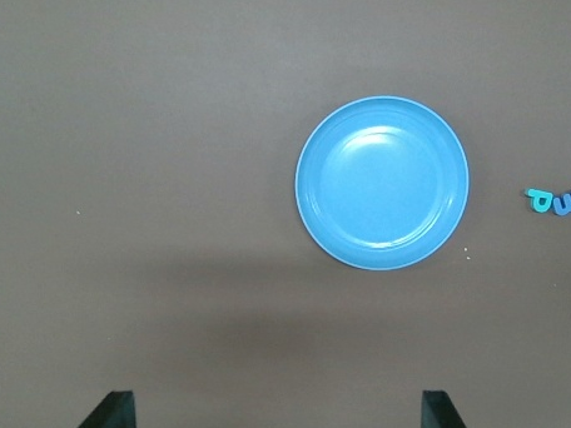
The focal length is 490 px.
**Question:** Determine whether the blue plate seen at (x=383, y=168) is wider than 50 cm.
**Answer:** nope

